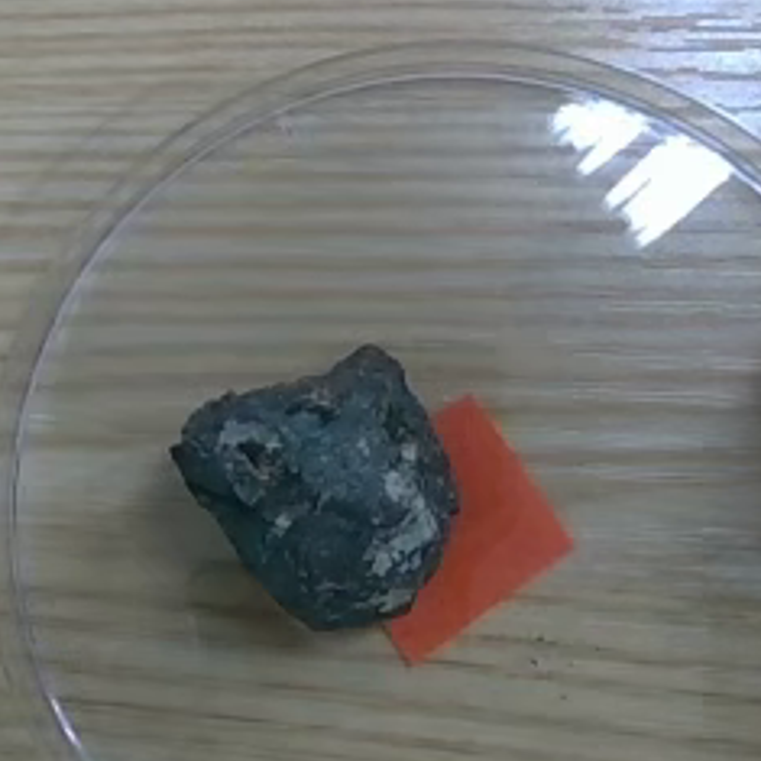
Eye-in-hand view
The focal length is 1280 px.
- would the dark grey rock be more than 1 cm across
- yes
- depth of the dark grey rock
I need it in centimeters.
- ~11.6 cm
